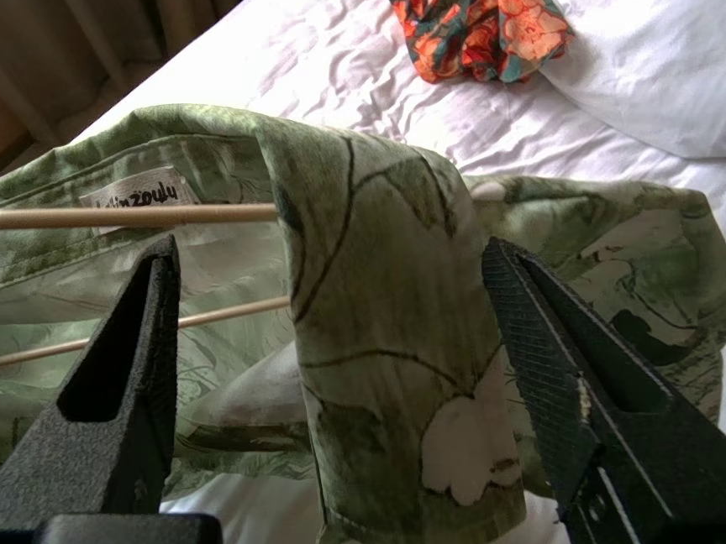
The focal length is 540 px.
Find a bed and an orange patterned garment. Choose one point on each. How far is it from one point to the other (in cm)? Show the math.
Bed: pixel (476, 126), depth ≈ 90.6 cm
Orange patterned garment: pixel (481, 20), depth ≈ 86.9 cm
Gap in the image plane ≈ 16.2 cm
Depth gap = 90.6 - 86.9 = 3.7 cm
Distance = √(gap in the image plane² + depth gap²) = √(16.2² + 3.7²) = 16.6 cm
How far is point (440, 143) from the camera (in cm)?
89.6
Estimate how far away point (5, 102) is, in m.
1.787
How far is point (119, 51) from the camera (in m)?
1.965
